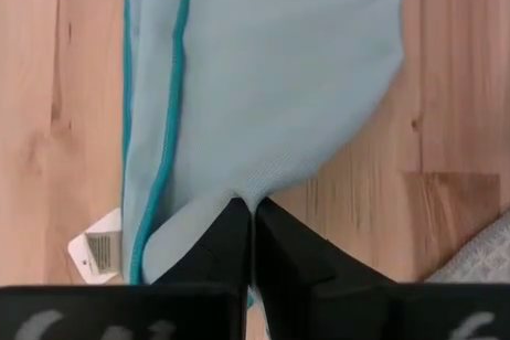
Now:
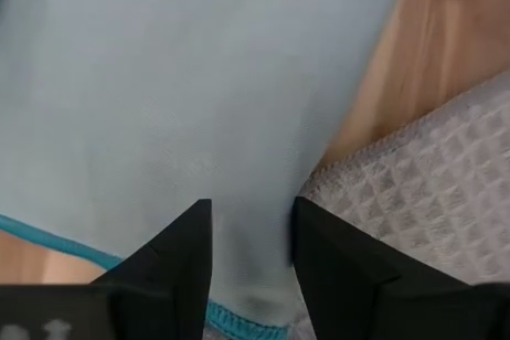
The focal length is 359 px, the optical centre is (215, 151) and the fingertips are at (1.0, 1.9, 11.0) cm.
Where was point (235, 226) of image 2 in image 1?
out of view
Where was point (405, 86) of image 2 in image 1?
[428, 245]
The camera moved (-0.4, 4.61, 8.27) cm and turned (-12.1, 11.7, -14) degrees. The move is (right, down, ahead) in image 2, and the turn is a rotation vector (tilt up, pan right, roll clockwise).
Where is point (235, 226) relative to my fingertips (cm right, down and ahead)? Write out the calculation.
Same point in image 1: out of view, so can't triangulate
Depth ≈ 11.9 cm
Right of the camera = (x - centre x) × depth / focal length = (235 - 215) × 11.9 / 359 = 0.7 cm
Down from the camera = (y - centre y) × depth / focal length = (226 - 151) × 11.9 / 359 = 2.5 cm
Offset = (right, down, depth) - fingertips = (0.7, 2.5, 11.9) - (1.0, 1.9, 11.0) = (-0.3, 0.6, 0.9) cm
Is that point where the fingertips would close? maybe
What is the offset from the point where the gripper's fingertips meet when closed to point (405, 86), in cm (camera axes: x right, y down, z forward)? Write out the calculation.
Same point in image 1: (428, 245)
Lens distortion: small
With the camera's turn undone = (428, 245) rotated by (12.1, -11.7, 14) degrees = (316, 197)
Parallax in y = 197 - 86 = 111 px
Pixels from centre = 197 - 151 = 46 px
Depth = (focal length × move down - pixels from centre × move ahead) / parallax = (359 × 4.61 - 46 × 8.27) / 111 = (1654.99 - 380.42) / 111 = 1274.57 / 111 = 11.5 cm
Right of the camera = (x - centre x) × depth / focal length = (405 - 215) × 11.5 / 359 = 6.1 cm
Down from the camera = (y - centre y) × depth / focal length = (86 - 151) × 11.5 / 359 = -2.1 cm
Offset = (right, down, depth) - fingertips = (6.1, -2.1, 11.5) - (1.0, 1.9, 11.0) = (5.1, -4.0, 0.5) cm
Is that point where the fingertips would close? no
